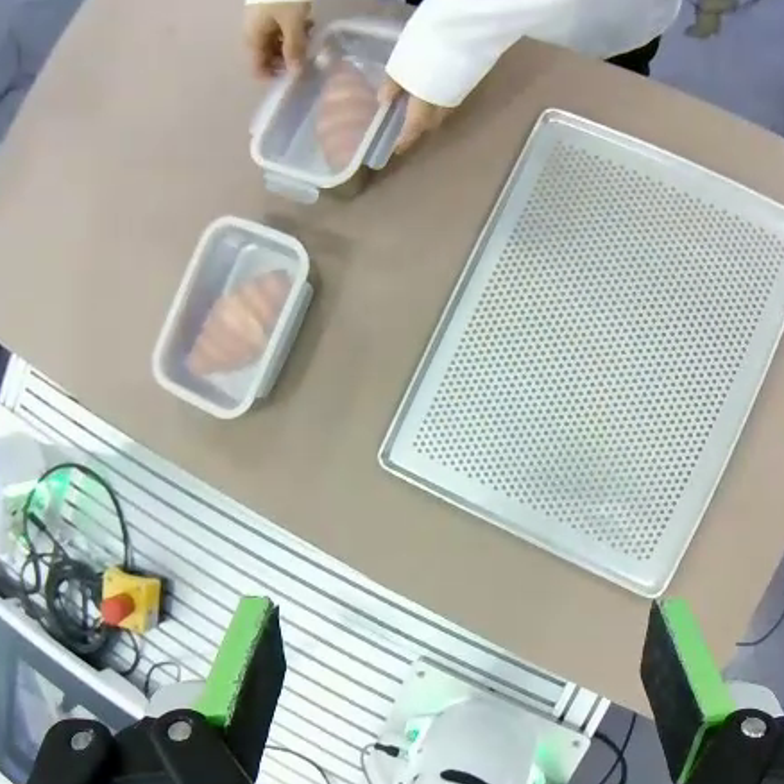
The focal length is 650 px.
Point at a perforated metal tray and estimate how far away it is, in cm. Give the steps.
Location: (577, 405)
Endpoints: (460, 281), (747, 416)
Apparent size = sqrt((747 - 460)^2 + (416 - 281)^2) = 317 px
Real size ≈ 30.8 cm
Depth = focal length * real size / apparent size = 650 * 30.8 / 317 = 63.2 cm
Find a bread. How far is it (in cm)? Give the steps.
Location: (238, 324)
Endpoints: (215, 372), (265, 273)
Apparent size = sqrt((265 - 215)^2 + (372 - 273)^2) = 111 px
Real size ≈ 11.8 cm
Depth = focal length * real size / apparent size = 650 * 11.8 / 111 = 69.1 cm
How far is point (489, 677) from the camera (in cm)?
75.7
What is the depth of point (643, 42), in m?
0.724
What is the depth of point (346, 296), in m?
0.655
